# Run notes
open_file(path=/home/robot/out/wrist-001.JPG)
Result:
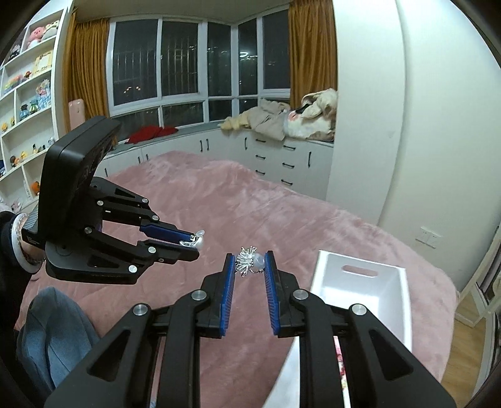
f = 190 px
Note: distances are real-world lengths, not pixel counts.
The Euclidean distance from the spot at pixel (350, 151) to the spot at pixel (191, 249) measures 103.9 cm.
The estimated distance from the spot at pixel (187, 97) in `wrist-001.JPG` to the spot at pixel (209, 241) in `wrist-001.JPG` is 243.3 cm.
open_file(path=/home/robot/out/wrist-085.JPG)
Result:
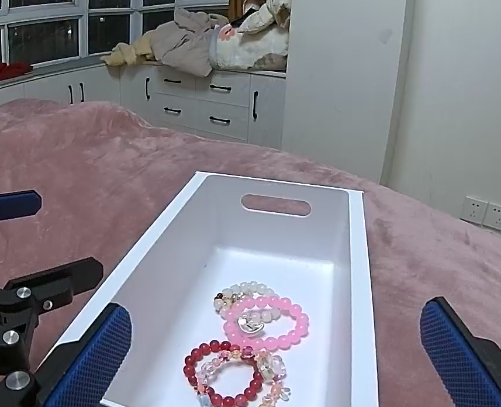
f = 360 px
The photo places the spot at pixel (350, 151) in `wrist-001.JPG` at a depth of 93.5 cm.
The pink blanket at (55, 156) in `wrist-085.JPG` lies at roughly 65.2 cm from the camera.
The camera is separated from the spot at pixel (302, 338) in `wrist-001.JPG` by 6.3 cm.
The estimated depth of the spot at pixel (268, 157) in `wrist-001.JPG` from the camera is 183.8 cm.
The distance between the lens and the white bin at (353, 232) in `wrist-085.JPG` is 29.8 cm.
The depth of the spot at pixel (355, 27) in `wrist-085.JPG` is 95.9 cm.
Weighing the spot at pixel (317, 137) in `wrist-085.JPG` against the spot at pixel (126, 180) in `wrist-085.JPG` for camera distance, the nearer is the spot at pixel (126, 180) in `wrist-085.JPG`.
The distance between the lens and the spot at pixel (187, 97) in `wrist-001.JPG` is 219.3 cm.
